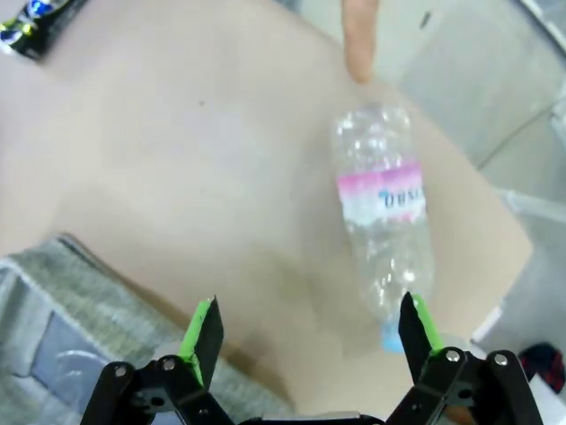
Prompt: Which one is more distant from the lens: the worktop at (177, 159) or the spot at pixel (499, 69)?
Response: The spot at pixel (499, 69) is the more distant one.

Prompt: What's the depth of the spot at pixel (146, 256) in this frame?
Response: 24.2 centimetres, roughly.

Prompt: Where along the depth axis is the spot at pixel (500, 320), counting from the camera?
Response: Roughly 124.8 centimetres.

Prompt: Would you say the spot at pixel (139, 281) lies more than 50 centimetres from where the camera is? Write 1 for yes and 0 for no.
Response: 0

